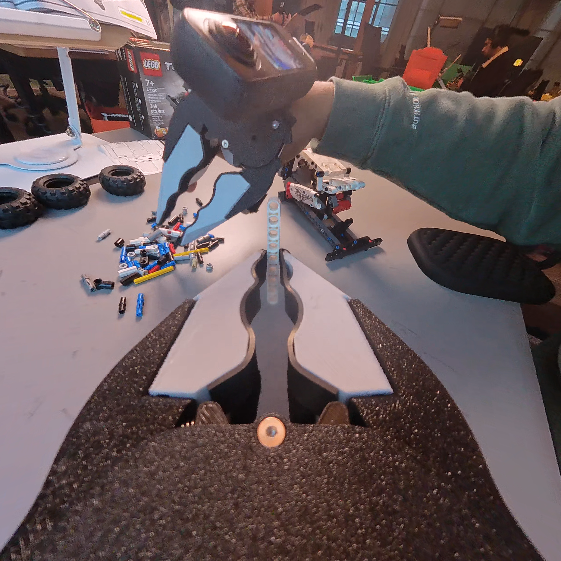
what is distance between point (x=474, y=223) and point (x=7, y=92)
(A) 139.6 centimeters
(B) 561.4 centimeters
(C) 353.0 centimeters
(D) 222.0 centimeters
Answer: C
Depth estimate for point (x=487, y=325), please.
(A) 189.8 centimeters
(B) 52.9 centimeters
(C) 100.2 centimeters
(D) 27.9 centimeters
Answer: D
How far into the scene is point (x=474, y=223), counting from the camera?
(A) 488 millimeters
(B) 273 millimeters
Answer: B
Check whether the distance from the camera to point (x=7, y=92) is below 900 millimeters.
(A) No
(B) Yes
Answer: A
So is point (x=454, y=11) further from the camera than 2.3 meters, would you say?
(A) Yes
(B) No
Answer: A
